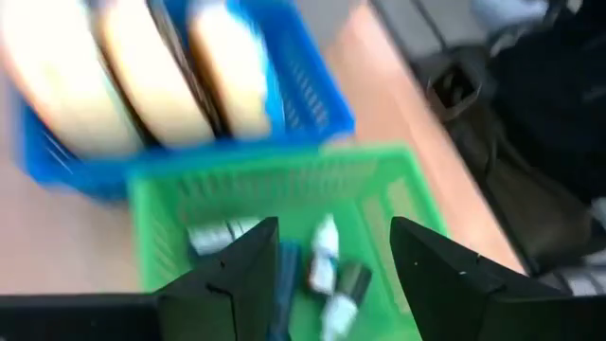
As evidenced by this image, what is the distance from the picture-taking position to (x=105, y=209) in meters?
0.165

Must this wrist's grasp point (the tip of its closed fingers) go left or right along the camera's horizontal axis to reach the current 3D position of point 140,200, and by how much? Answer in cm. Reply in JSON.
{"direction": "left", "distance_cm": 7.7}

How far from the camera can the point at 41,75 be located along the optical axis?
0.362 ft

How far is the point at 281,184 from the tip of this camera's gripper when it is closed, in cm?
8.1

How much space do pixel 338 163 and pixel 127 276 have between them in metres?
0.128

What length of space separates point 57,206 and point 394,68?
0.303 metres

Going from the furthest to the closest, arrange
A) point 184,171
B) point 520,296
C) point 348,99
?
point 348,99, point 184,171, point 520,296

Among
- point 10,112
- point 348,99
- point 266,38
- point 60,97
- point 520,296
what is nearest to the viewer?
point 520,296

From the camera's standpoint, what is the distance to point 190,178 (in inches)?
5.96

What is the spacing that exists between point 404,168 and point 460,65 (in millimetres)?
165

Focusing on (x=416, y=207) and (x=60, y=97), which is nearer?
(x=60, y=97)

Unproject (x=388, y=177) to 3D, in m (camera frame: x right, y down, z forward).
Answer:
(0.054, 0.003, 0.200)

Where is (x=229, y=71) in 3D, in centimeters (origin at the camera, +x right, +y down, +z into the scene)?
(-3.5, -4.7, 14.2)

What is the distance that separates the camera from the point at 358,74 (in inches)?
11.58

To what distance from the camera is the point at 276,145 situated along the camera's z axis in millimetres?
160

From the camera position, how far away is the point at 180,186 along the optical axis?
153mm

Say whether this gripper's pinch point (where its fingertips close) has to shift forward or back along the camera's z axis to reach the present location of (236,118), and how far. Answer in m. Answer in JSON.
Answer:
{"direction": "forward", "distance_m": 0.045}

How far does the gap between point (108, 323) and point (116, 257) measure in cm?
14.4

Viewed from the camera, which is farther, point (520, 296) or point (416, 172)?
point (416, 172)

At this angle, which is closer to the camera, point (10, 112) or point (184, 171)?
point (184, 171)

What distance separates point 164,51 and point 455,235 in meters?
0.245

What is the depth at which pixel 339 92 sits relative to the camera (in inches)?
7.14

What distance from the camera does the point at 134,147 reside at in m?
0.143

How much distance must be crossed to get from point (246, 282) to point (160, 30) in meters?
0.119

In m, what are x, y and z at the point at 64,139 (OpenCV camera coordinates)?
(-0.099, -0.014, 0.125)

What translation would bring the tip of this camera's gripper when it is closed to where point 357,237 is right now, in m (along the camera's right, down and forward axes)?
(0.027, 0.026, 0.107)

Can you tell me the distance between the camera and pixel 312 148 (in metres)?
0.171
